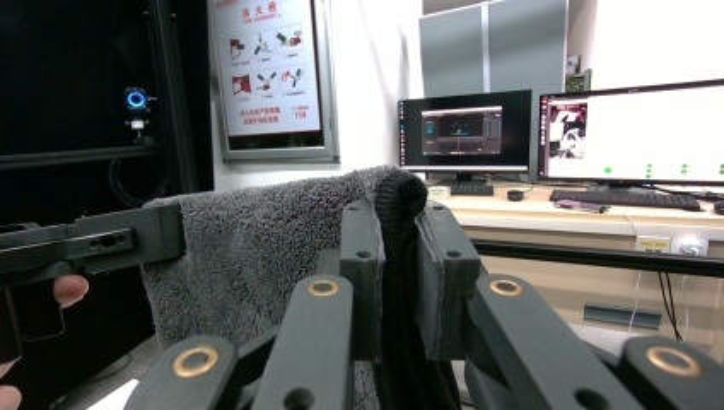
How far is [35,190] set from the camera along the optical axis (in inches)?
47.52

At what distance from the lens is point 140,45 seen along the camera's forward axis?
1452 mm

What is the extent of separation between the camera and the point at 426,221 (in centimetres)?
9.4

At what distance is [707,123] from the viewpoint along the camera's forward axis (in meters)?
1.26

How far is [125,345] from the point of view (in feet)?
5.29

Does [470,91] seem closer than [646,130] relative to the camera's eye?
No

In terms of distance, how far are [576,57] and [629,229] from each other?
3.26 meters

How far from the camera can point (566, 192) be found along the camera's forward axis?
1460 mm

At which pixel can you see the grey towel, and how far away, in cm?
(256,238), 15.0 cm

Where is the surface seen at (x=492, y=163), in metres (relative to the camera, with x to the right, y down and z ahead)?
(0.602, -0.190, 1.699)

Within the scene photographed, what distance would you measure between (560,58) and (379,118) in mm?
840

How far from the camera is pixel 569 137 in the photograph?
4.926ft

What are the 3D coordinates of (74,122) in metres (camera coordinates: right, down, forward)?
(-0.996, -0.286, 1.277)

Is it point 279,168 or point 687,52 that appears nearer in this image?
point 279,168

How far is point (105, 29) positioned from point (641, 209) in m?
1.98

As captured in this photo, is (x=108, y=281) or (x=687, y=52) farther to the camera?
(x=687, y=52)

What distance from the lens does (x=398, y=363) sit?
9.0 cm

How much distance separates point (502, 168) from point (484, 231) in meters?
0.48
